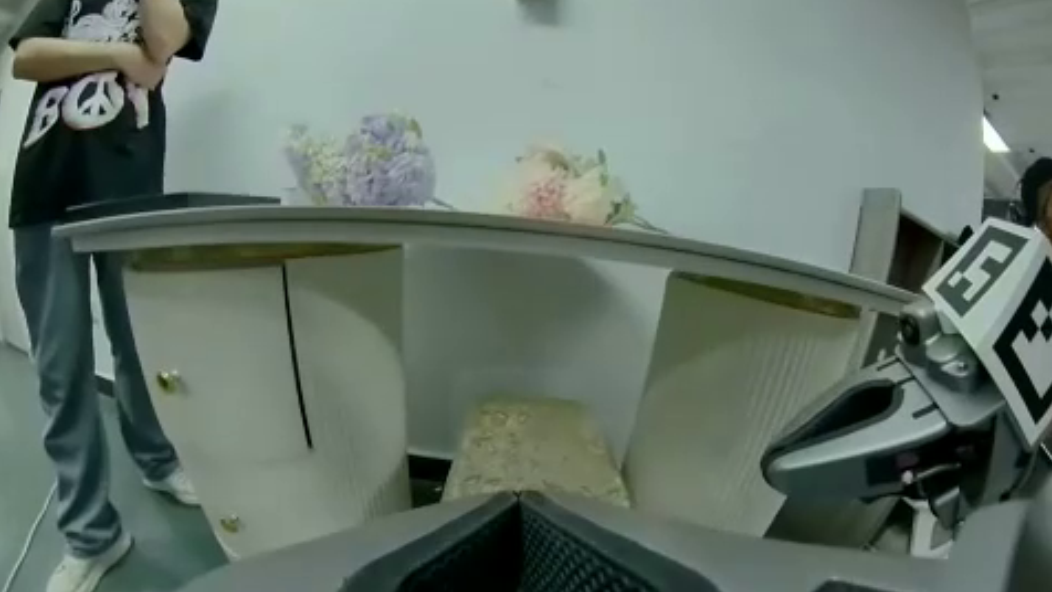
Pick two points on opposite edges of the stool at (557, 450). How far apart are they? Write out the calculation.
True size ≈ 24.4 cm
Endpoints: (459, 448), (614, 452)
Size in the image = √((614 - 459)² + (452 - 448)²) = 155 px
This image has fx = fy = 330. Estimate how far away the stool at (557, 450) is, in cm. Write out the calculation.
Depth = focal length × true size / size in the image = 330 × 24.4 / 155 = 51.9 cm
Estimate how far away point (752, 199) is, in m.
0.69
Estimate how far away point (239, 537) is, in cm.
34.6
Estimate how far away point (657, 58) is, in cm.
61.2
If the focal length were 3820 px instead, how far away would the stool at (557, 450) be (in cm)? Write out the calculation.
Depth = focal length × true size / size in the image = 3820 × 24.4 / 155 = 601.3 cm
